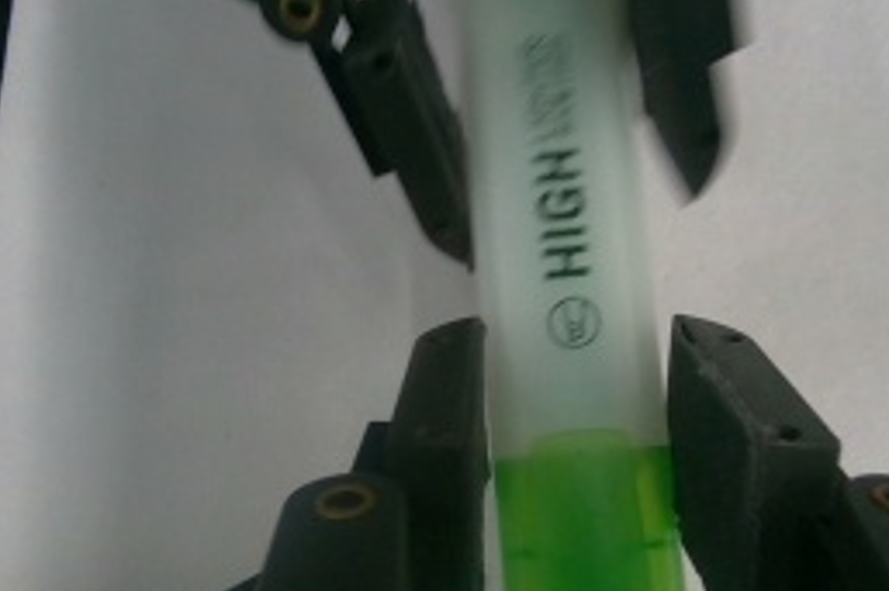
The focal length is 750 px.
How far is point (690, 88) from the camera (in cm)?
8.9
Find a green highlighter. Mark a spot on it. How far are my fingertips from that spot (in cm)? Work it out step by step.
Where the fingertips would meet: pixel (570, 381), depth ≈ 11.2 cm
Green highlighter: pixel (575, 406), depth ≈ 8.0 cm
Ahead = object depth - fingertip depth = 8.0 - 11.2 = -3.2 cm
Right of the fingertips ≈ -0.2 cm
Down from the fingertips ≈ 0.1 cm
Distance = sqrt(ahead^2 + right^2 + down^2) = sqrt((-3.2)^2 + (-0.2)^2 + 0.1^2) = 3.2 cm
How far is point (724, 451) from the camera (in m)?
0.074
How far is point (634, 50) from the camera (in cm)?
8.9
